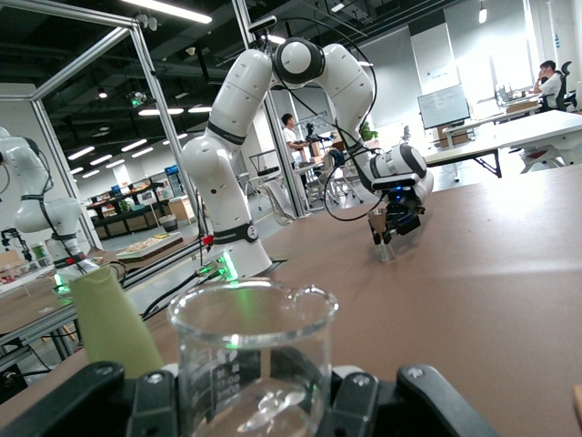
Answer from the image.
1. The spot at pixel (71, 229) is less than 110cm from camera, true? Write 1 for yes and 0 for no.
0
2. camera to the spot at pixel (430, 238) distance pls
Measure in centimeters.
Somewhere near 87.9cm.
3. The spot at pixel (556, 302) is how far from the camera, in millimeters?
Around 485mm.
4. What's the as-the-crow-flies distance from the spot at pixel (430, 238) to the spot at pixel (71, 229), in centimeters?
Roughly 146.1cm in a straight line.
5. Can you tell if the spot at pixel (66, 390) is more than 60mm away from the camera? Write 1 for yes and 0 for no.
1
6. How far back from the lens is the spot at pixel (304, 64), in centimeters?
Its depth is about 81.3cm.
